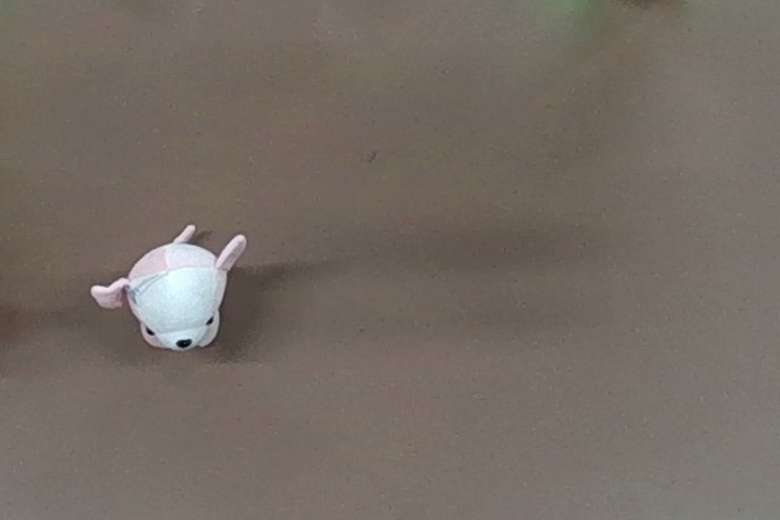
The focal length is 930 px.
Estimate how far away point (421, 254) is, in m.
1.149
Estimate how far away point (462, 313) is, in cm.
111.5
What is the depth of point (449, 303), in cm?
112.1
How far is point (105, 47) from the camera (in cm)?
126.3
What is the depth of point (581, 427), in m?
1.069
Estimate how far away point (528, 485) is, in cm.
104.3
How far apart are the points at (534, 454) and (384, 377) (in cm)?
18.9
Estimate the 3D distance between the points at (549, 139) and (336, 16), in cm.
33.0
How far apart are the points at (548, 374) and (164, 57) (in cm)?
64.0
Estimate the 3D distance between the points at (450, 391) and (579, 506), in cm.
18.7
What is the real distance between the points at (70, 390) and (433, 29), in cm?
67.7
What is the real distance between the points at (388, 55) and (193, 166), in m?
0.305
